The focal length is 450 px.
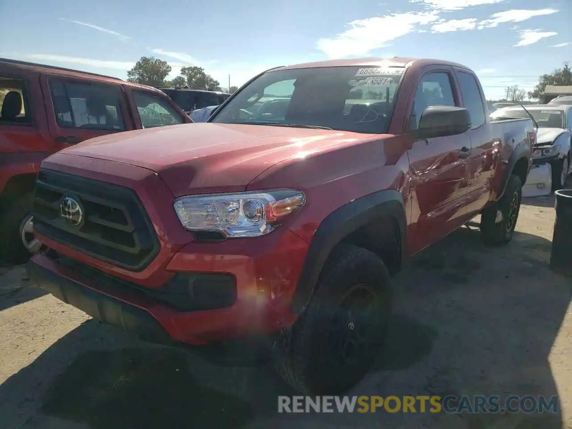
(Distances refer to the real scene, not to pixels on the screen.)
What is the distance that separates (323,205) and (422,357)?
153cm

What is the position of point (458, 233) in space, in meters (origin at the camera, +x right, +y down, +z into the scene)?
(2.27, 0.24, 5.93)

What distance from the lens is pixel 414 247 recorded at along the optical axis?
3.15 m

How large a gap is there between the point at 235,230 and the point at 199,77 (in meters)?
68.0

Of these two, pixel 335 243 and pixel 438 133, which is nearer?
pixel 335 243

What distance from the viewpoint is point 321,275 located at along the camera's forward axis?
2227 mm

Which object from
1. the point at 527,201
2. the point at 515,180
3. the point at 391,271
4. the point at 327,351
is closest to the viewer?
the point at 327,351

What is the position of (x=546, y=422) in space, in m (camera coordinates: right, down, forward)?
(1.40, 1.12, 2.42)

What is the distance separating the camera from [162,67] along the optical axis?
214 ft

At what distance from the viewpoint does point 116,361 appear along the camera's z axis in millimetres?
2898

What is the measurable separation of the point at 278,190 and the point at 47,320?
2476 millimetres

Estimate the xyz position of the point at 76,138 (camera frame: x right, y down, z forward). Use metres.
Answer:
(-2.07, -0.75, 4.43)

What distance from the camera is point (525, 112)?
9.02 m

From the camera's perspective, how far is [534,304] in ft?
12.5

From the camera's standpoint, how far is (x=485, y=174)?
4195 millimetres

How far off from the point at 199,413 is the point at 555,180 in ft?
27.2

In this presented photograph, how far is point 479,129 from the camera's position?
13.5 feet

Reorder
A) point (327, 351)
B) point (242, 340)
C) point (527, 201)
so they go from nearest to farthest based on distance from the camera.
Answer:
point (242, 340) → point (327, 351) → point (527, 201)

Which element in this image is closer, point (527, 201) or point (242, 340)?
point (242, 340)

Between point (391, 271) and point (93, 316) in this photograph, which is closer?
point (93, 316)

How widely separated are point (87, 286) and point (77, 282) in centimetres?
9

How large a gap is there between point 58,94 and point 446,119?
3.64 m

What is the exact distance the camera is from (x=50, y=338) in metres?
3.16
